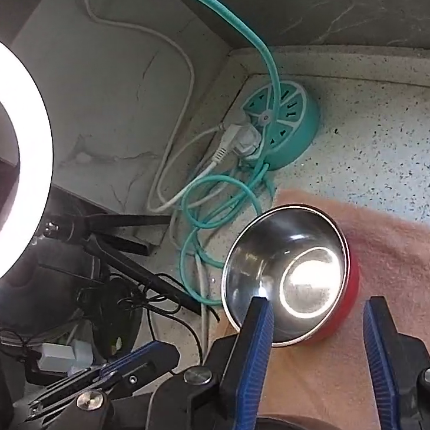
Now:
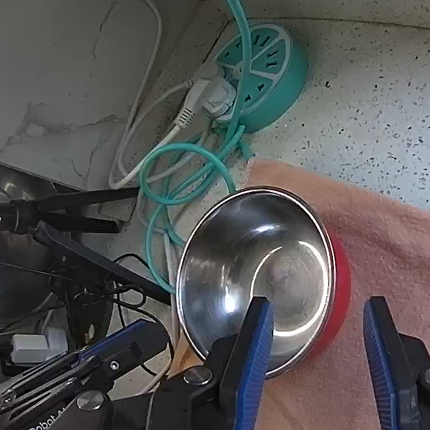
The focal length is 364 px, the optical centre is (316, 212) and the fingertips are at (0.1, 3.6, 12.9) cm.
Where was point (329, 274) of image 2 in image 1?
[343, 268]
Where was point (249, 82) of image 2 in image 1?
[273, 128]
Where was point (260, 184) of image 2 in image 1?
[290, 203]
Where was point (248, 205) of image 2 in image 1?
[282, 217]
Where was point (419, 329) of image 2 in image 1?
[412, 310]
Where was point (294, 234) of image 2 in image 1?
[317, 241]
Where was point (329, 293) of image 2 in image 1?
[342, 284]
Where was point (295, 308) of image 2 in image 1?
[313, 299]
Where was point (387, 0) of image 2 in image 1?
[383, 62]
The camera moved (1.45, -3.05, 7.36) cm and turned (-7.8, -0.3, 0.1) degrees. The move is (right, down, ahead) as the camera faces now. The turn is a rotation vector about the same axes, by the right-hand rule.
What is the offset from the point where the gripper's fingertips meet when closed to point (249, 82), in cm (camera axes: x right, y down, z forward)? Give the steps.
Same point in image 1: (273, 128)
Lens distortion: too large to triangulate
Depth: about 32.7 cm
Right of the camera: about -6.4 cm
Down from the camera: about -12.3 cm
Offset = (right, down, depth) - fingertips = (-6.4, -12.3, 32.7) - (0.1, 3.6, 12.9) = (-6.5, -15.9, 19.8) cm
Is that point where the fingertips would close? no
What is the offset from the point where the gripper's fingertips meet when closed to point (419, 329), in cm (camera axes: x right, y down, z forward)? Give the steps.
Same point in image 1: (412, 310)
Lens distortion: large, but it has little effect on this depth
Corrected for the turn = (412, 310) rotated by (7.8, 0.3, -0.1) degrees = (412, 258)
Disparity in y = 258 - 329 = -71 px
Pixels from centre = 258 - 212 = 46 px
Depth = (focal length * move down - pixels from centre * move ahead) / disparity = (364 * (-3.05) - 46 * 7.36) / (-71) = (-1110.2 - 338.56) / (-71) = -1448.76 / (-71) = 20.4 cm
Right of the camera: about 6.2 cm
Down from the camera: about 7.0 cm
Offset = (right, down, depth) - fingertips = (6.2, 7.0, 20.4) - (0.1, 3.6, 12.9) = (6.1, 3.4, 7.5) cm
Is that point where the fingertips would close? no
